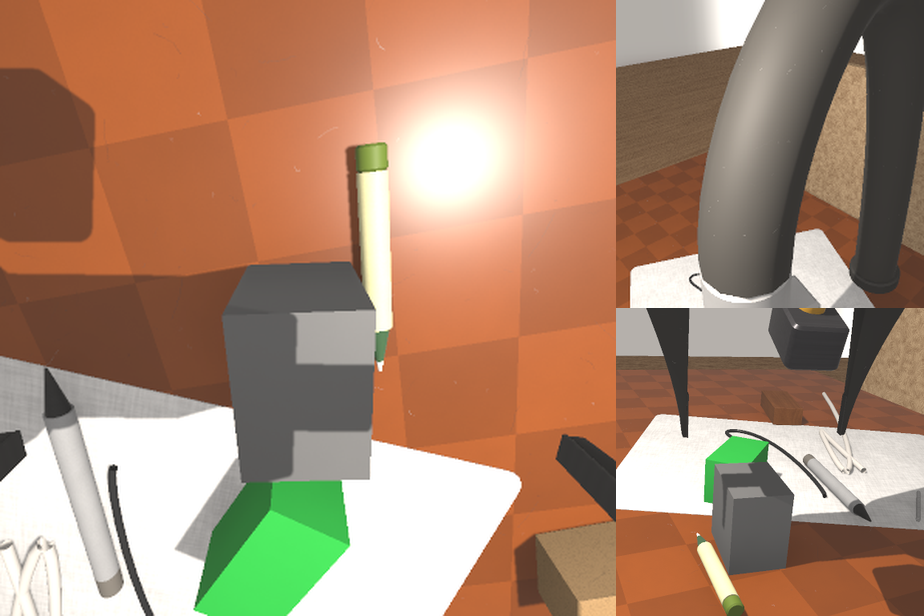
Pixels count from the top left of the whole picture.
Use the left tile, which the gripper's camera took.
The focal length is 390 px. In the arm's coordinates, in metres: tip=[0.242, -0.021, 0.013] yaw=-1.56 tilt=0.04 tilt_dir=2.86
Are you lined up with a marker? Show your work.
Marker: at (375, 236)
Going straight down, the gripper lands at: (294, 353)
Gap right in the picture: about 0.029 m
Gap up in the picture: about 0.027 m
Picture right, in the arm's axes = (cos(yaw), sin(yaw)) = (cos(-1.56), sin(-1.56)) = (0.011, -1.000)
Picture up, in the arm's axes = (-sin(yaw), cos(yaw)) = (1.000, 0.011)
Move = gap right * picture right + gap up * picture up = 0.029 * (0.011, -1.000) + 0.027 * (1.000, 0.011) = (0.027, -0.029) m
Goal = tip + move = (0.242, -0.021) + (0.027, -0.029) = (0.269, -0.050) m
Distance to move = sqrt(0.027^2 + (-0.029)^2) = 0.040 m
Lined up (within 0.02 m)? 0.040 >= 0.02, so no
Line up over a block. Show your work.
Block: at (301, 372)
Going straight down, the gripper lands at: (294, 353)
Gap right in the picture: about 0.002 m
Gap up in the picture: about -0.006 m
Picture right, in the arm's axes = (cos(yaw), sin(yaw)) = (cos(-1.56), sin(-1.56)) = (0.011, -1.000)
Picture up, in the arm's axes = (-sin(yaw), cos(yaw)) = (1.000, 0.011)
Move = gap right * picture right + gap up * picture up = 0.002 * (0.011, -1.000) + (-0.006) * (1.000, 0.011) = (-0.006, -0.002) m
Goal = tip + move = (0.242, -0.021) + (-0.006, -0.002) = (0.236, -0.023) m
Distance to move = sqrt((-0.006)^2 + (-0.002)^2) = 0.006 m
Lined up before the move (within 0.02 m)? 0.006 < 0.02, so yes
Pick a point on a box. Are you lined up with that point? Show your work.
Box: at (615, 596)
Going straight down, the gripper lands at: (294, 353)
Gap right in the picture: about 0.152 m
Gap up in the picture: about -0.137 m
Picture right, in the arm's axes = (cos(yaw), sin(yaw)) = (cos(-1.56), sin(-1.56)) = (0.011, -1.000)
Picture up, in the arm's axes = (-sin(yaw), cos(yaw)) = (1.000, 0.011)
Move = gap right * picture right + gap up * picture up = 0.152 * (0.011, -1.000) + (-0.137) * (1.000, 0.011) = (-0.135, -0.154) m
Goal = tip + move = (0.242, -0.021) + (-0.135, -0.154) = (0.107, -0.175) m
Distance to move = sqrt((-0.135)^2 + (-0.154)^2) = 0.205 m
Lined up (within 0.02 m)? 0.205 >= 0.02, so no
